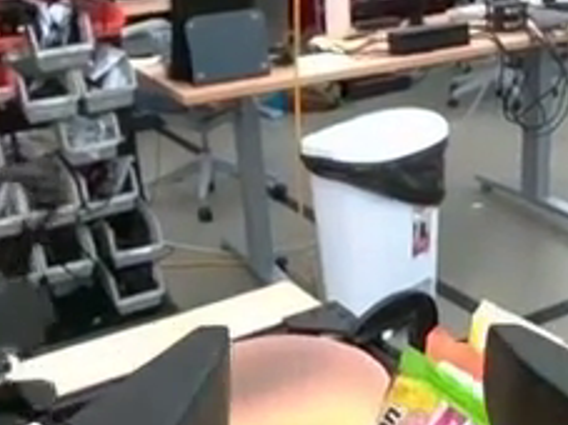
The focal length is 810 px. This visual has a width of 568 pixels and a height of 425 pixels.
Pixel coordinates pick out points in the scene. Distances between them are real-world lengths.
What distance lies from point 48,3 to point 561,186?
2.315 meters

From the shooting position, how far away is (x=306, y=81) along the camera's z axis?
7.554 feet

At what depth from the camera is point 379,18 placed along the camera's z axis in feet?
9.585

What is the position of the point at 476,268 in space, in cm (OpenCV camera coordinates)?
(67.0, 19.7, 281.4)

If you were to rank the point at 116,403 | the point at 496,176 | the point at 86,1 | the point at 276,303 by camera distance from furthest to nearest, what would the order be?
the point at 496,176 > the point at 86,1 > the point at 276,303 > the point at 116,403

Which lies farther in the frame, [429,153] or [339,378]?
[429,153]

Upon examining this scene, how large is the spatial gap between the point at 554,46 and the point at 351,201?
38.50 inches

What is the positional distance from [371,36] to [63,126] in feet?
3.669

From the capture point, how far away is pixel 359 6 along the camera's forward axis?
290.0cm

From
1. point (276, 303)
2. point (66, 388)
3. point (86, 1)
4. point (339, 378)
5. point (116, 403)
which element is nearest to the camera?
point (116, 403)

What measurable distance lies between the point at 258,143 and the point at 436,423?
2198mm

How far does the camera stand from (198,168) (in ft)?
12.271

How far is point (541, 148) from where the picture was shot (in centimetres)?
310.4

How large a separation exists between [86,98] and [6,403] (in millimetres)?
1791

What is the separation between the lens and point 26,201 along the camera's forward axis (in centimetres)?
216.2

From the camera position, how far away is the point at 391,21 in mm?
2914

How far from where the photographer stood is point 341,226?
2.292 meters

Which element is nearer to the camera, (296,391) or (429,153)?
(296,391)

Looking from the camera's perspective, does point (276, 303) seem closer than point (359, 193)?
Yes

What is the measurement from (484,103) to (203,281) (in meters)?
2.428

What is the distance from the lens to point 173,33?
226.3 centimetres

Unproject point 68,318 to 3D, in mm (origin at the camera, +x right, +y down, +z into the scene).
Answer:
(-611, 303, 2283)

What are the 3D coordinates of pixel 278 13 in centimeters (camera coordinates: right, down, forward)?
(-1.5, -57.8, 235.1)
